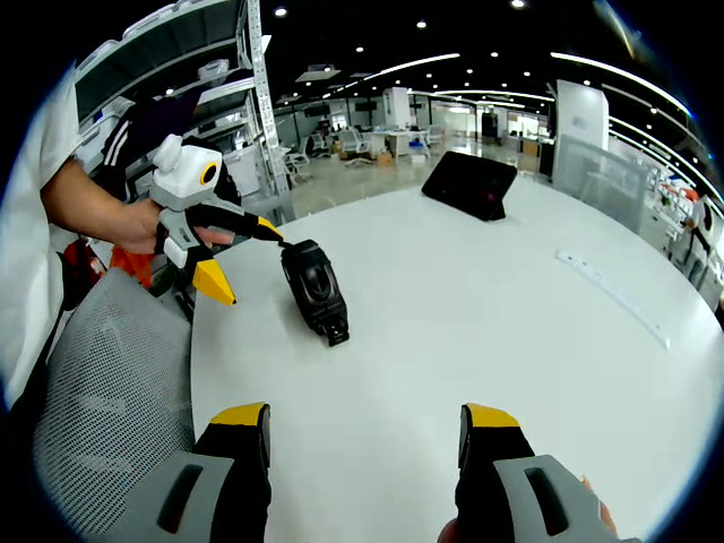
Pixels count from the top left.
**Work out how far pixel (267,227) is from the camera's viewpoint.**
301 millimetres

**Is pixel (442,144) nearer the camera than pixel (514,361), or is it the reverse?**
pixel (514,361)

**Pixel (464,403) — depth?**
178 millimetres

